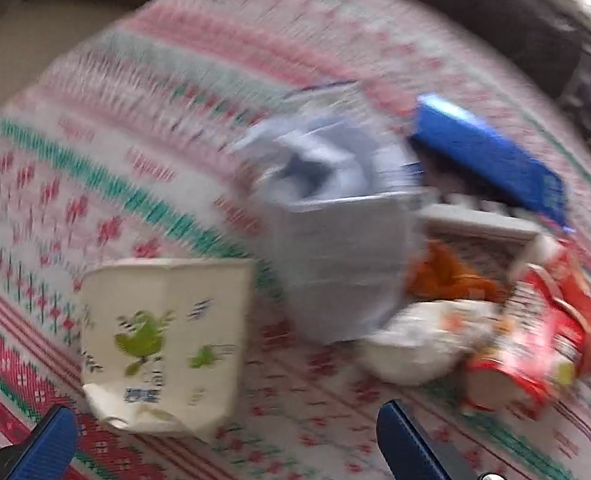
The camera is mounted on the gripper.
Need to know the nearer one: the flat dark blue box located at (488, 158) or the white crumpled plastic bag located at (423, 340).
the white crumpled plastic bag

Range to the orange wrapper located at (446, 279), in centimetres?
19.6 centimetres

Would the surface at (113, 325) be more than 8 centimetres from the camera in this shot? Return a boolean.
true

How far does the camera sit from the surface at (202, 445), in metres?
0.152 metres

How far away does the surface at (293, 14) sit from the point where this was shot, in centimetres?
32.0 centimetres

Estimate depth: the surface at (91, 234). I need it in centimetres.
19.0 centimetres

